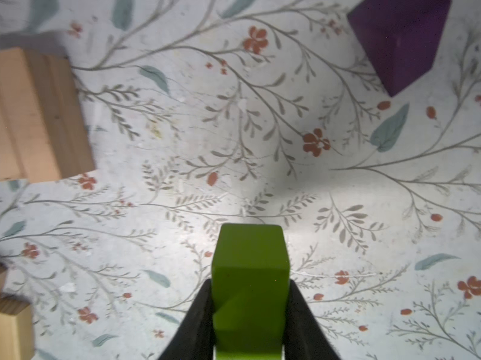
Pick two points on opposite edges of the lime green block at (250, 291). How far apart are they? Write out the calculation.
True span: about 2.9 cm
Edges: (211, 291), (288, 291)
Span in pixels = 288 - 211 = 77 px
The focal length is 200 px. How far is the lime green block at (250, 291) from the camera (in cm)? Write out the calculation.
Depth = focal length * true span / span in pixels = 200 * 2.9 / 77 = 7.5 cm
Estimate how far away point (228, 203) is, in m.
0.16
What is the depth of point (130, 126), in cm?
15.1
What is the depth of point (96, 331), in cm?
19.3
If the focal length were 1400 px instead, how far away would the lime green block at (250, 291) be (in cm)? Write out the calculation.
Depth = focal length * true span / span in pixels = 1400 * 2.9 / 77 = 52.7 cm
